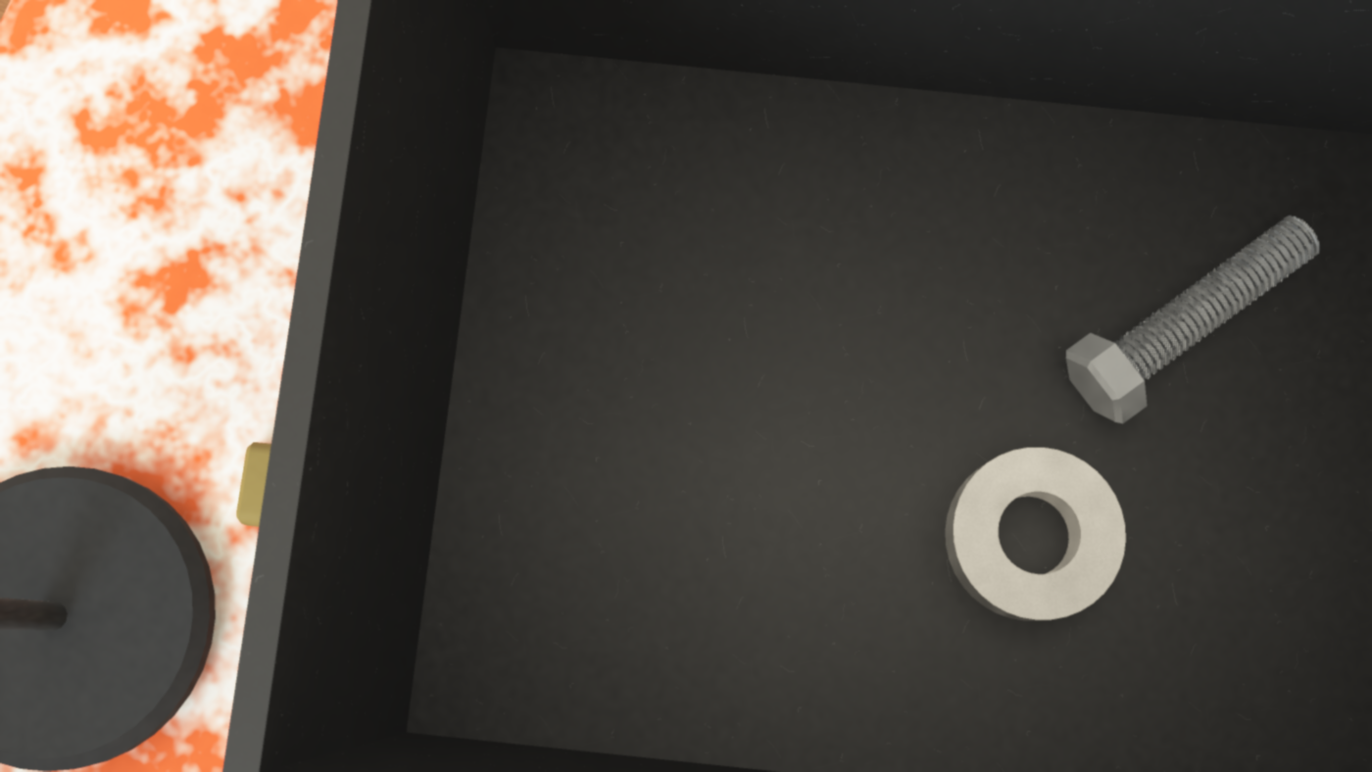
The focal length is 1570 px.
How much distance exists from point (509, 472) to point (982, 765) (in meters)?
0.218

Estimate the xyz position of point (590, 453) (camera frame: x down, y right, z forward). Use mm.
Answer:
(27, -38, 628)

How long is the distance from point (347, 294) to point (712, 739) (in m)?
0.258

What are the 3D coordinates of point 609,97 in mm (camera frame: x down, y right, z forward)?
(-120, -32, 653)

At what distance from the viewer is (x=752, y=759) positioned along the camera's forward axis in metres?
0.608

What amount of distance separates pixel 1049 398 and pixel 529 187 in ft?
0.749

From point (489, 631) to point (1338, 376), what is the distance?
0.355 meters

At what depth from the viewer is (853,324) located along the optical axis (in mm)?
637

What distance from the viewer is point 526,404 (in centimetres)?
63.1

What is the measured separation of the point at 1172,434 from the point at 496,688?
0.942 ft

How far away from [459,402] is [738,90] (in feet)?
0.569

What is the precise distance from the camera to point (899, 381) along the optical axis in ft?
2.078

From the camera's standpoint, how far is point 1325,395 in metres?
0.633

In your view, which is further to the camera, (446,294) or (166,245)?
(166,245)

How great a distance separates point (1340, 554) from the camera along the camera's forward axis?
0.622 metres

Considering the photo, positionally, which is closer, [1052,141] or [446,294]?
[446,294]

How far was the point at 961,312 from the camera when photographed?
0.638 meters

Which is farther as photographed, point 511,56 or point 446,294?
point 511,56

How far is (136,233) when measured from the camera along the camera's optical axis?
64.6cm

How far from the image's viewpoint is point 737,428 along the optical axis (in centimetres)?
63.0

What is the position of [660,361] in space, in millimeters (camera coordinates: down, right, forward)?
(-10, -10, 634)
